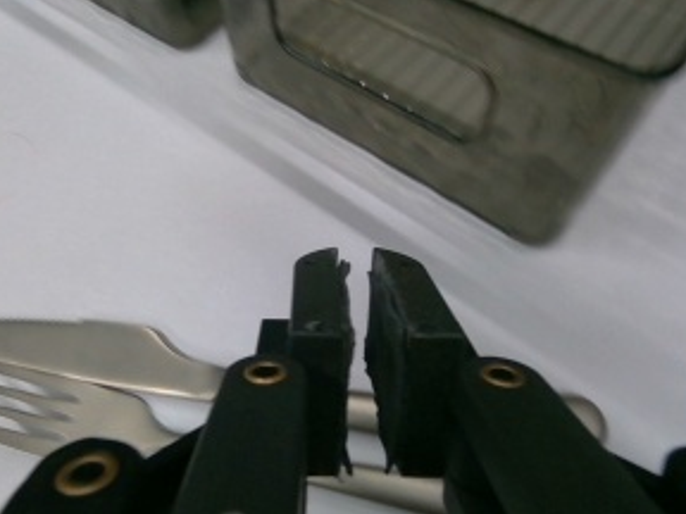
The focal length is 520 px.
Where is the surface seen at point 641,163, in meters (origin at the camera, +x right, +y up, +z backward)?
(0.110, 0.035, -0.199)

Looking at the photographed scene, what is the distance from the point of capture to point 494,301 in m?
0.172

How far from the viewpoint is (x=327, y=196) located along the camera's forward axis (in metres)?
0.193

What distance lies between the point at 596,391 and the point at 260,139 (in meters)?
0.147

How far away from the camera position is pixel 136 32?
9.45 inches

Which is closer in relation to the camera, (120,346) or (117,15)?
(120,346)

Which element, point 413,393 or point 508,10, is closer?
point 413,393

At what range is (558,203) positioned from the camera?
0.526 feet

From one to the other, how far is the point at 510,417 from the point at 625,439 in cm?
11.0

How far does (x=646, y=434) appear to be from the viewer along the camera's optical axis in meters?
0.152

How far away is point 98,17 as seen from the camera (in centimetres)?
24.6

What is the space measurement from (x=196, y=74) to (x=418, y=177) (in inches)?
4.36

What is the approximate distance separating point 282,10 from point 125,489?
16.7 centimetres

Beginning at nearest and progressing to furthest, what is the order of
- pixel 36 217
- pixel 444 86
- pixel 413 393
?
pixel 413 393
pixel 36 217
pixel 444 86

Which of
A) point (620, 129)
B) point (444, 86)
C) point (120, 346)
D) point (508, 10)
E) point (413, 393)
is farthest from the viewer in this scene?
point (508, 10)

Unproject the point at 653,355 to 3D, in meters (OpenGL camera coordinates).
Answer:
(0.093, -0.030, -0.164)

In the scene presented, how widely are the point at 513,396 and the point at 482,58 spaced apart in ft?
0.324

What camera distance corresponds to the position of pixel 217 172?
0.199 meters

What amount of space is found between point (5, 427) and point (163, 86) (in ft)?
0.486

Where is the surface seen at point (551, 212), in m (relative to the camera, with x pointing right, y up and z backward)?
(0.064, 0.014, -0.165)

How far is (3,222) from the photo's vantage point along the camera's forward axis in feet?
0.622

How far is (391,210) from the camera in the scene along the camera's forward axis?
18.9 cm

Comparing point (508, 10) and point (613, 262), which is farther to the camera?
point (508, 10)
